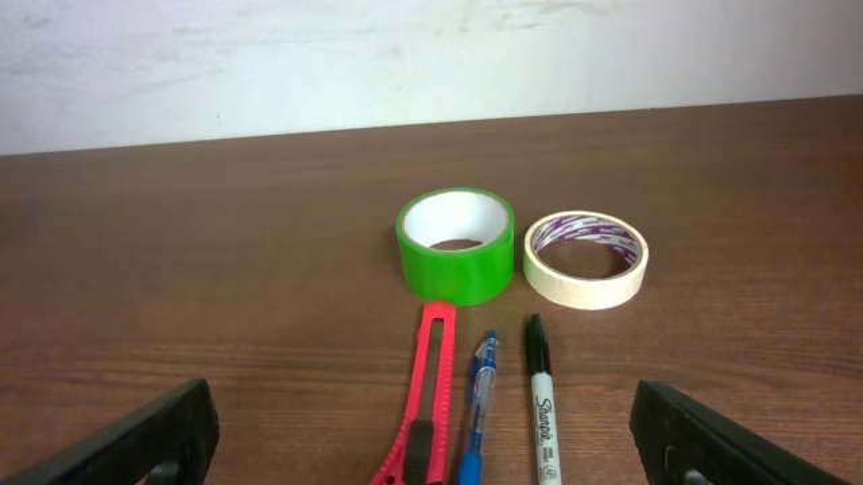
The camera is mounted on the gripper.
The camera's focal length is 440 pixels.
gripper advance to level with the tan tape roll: 194 millimeters
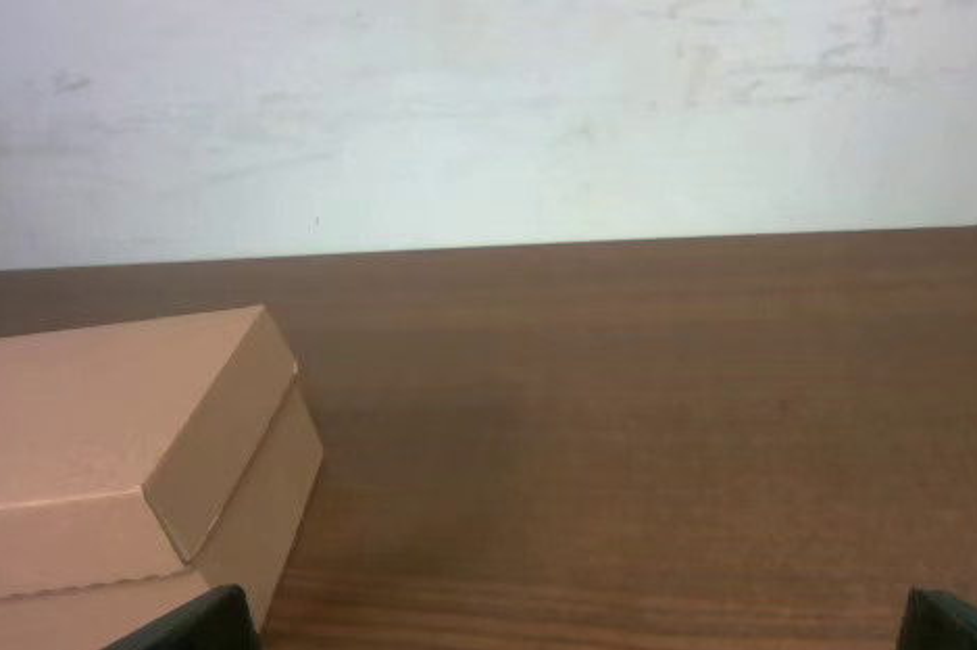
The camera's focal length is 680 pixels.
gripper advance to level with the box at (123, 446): 142 millimeters
